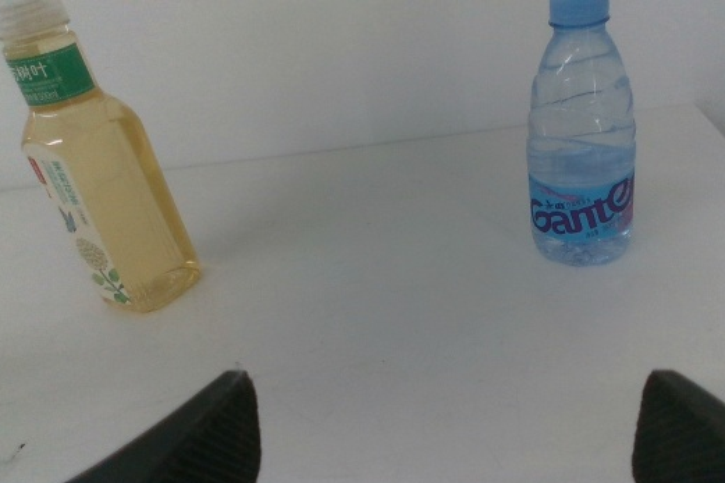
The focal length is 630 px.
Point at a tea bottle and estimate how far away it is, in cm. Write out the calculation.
Pixel: (100, 196)
Opposite edges: (35, 176), (139, 120)
Size in the image = √((139 - 35)² + (176 - 120)²) = 118 px
Real size ≈ 7.1 cm
Depth = focal length × real size / size in the image = 630 × 7.1 / 118 = 37.9 cm
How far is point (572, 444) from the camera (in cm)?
29.0
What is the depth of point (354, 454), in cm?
30.4
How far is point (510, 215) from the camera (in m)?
0.478
